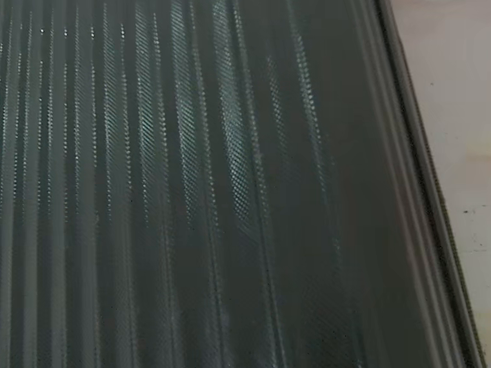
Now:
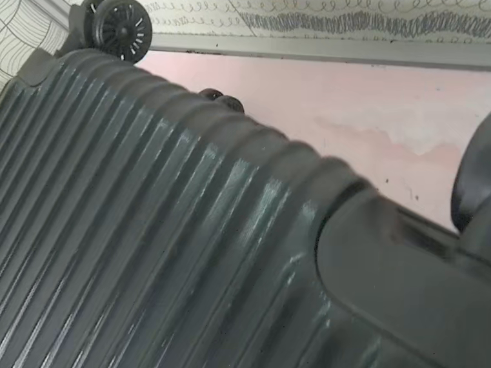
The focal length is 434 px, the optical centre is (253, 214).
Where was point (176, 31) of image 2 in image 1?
out of view
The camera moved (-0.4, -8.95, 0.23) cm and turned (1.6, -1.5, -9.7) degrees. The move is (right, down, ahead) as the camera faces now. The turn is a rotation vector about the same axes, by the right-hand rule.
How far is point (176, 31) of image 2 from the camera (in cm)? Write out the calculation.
Match in image 1: out of view, so can't triangulate
Estimated depth ≈ 63.8 cm
